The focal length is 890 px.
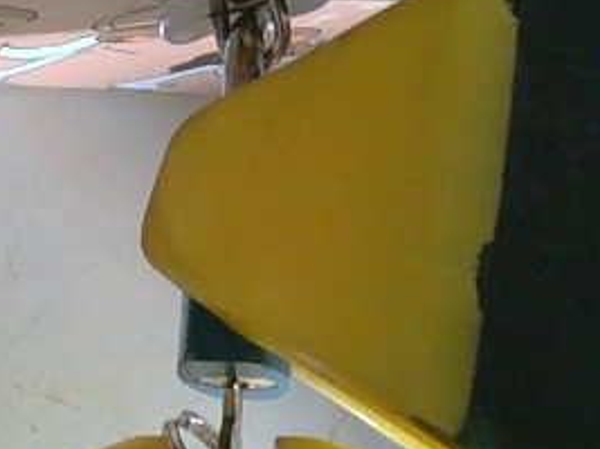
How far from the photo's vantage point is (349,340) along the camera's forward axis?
71 millimetres

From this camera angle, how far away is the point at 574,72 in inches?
2.54

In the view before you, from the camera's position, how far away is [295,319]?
0.075 m

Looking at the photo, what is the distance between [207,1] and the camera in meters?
0.102

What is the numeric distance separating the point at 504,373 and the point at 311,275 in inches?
0.70

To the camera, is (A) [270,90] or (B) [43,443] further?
(B) [43,443]

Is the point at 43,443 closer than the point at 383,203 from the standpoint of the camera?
No

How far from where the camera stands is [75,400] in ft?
0.461

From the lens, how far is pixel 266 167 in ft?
0.258

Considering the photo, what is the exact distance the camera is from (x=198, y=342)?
0.298ft

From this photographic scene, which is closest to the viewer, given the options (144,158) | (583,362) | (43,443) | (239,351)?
(583,362)

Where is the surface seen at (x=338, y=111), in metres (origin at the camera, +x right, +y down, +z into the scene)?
(0.003, -0.010, 0.075)

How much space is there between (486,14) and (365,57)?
1.1 centimetres

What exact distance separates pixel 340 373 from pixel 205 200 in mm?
22

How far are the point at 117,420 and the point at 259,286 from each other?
80 millimetres

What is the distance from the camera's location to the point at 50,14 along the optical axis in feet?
0.344

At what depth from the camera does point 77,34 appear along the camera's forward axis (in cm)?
11.6

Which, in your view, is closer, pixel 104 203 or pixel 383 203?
pixel 383 203

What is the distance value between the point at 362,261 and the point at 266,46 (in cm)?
4.5

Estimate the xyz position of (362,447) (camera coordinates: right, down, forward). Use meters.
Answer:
(0.014, 0.052, 0.216)

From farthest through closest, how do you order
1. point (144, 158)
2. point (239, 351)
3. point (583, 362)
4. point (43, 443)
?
point (144, 158), point (43, 443), point (239, 351), point (583, 362)

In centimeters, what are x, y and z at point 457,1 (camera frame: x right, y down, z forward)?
(1.2, -1.8, 7.0)
